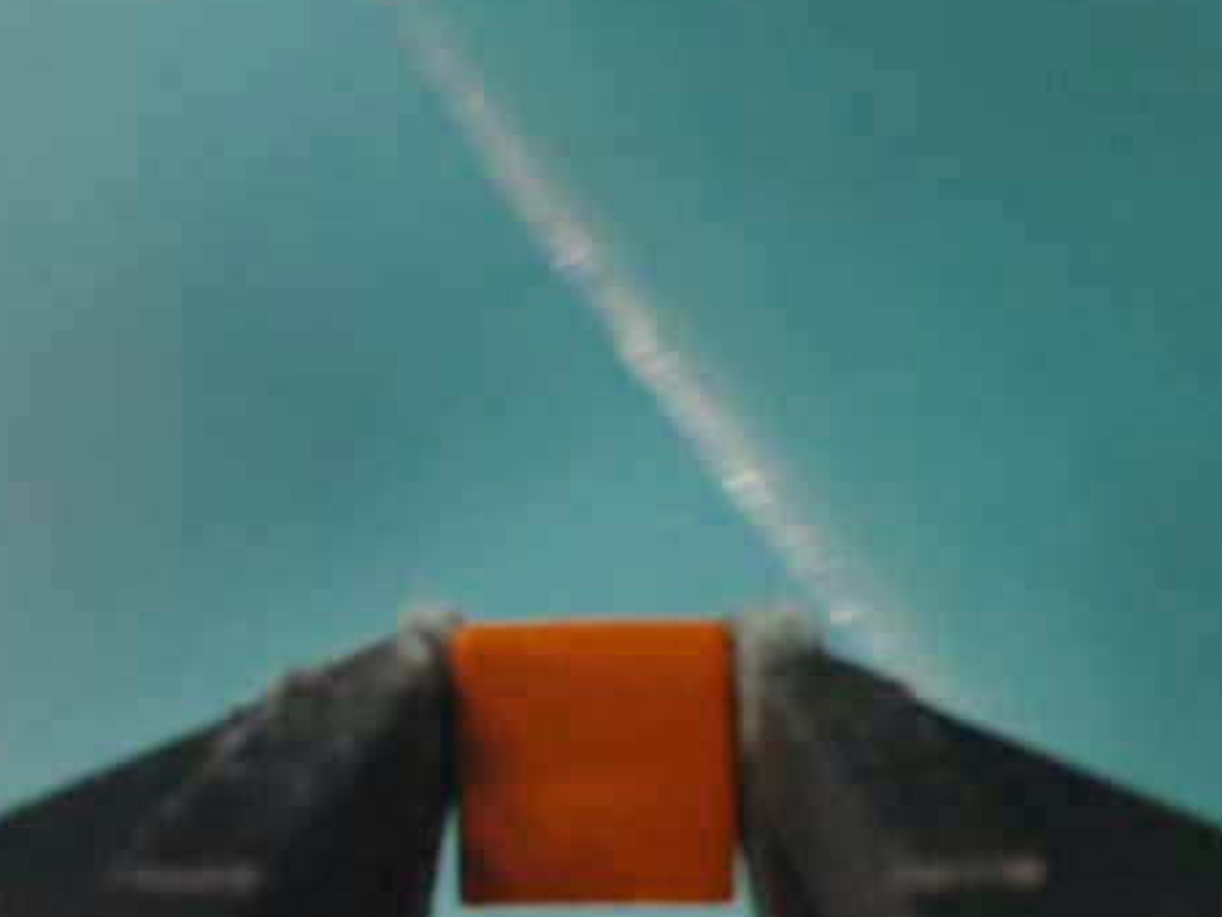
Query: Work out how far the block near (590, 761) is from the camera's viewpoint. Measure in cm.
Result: 15.0cm
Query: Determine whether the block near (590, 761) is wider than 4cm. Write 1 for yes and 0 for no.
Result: 0
